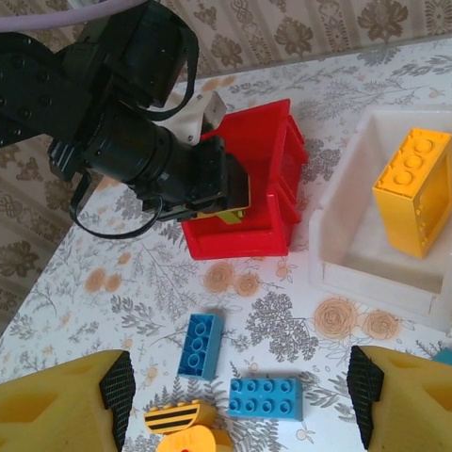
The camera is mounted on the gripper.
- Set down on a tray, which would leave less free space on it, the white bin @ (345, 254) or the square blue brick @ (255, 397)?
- the white bin
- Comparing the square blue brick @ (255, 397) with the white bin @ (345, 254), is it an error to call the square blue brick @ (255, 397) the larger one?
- yes
